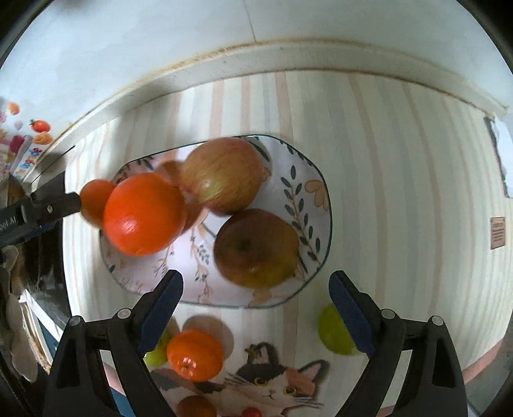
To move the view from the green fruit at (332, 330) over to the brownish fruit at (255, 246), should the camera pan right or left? left
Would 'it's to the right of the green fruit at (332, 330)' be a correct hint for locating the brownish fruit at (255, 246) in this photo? no
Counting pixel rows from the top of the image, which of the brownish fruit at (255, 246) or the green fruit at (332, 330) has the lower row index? the brownish fruit
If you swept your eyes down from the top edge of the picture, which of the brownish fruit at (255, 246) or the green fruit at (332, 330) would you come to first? the brownish fruit
